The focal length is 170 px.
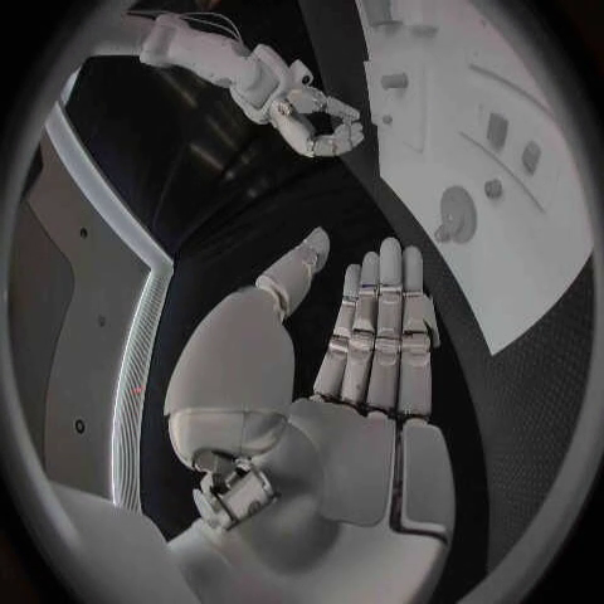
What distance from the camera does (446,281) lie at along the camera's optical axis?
0.826 ft

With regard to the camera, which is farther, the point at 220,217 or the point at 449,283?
the point at 220,217

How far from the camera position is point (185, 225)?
152.4cm

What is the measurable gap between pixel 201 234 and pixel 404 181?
197.3 cm

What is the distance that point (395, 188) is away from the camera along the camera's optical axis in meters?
0.332

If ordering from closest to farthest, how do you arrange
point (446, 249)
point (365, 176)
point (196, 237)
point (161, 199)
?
point (446, 249)
point (365, 176)
point (161, 199)
point (196, 237)

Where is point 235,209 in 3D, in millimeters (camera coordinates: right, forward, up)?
(-673, 1522, 742)

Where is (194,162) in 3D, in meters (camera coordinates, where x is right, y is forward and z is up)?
(-0.908, 1.069, 0.931)

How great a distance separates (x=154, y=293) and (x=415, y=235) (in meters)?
2.355

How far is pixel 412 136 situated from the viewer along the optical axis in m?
0.181

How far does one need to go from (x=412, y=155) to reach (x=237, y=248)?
1442 mm

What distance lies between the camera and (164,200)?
4.062ft

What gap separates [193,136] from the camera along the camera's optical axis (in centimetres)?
89.8

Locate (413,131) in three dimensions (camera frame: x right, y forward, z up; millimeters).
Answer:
(160, 173, 203)

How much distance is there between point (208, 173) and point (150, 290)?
127.1 cm

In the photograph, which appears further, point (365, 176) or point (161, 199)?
point (161, 199)

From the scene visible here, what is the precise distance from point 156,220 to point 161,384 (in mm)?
1372

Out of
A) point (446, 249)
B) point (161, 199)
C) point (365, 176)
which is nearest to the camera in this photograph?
point (446, 249)

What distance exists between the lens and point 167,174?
1058 mm

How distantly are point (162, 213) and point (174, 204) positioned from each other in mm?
196

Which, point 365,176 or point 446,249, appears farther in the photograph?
point 365,176

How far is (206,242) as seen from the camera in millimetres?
1696

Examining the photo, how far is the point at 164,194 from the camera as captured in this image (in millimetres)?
1191
